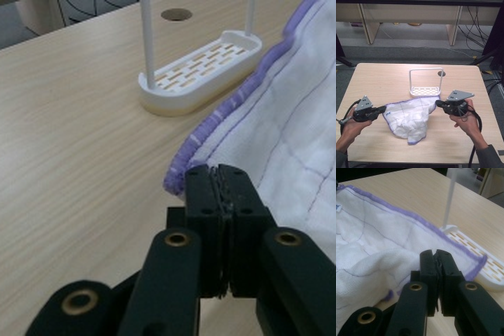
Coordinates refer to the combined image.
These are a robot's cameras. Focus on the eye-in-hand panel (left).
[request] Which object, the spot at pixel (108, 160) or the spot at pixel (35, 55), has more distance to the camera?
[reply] Looks like the spot at pixel (35, 55).
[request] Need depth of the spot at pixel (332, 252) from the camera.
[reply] Maybe 13.4 centimeters.
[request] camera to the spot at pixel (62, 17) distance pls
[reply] That's 156.6 centimeters.
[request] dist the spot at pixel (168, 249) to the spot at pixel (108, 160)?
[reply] 20.8 centimeters or so.
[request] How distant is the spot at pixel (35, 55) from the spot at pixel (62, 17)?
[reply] Looks like 136.8 centimeters.
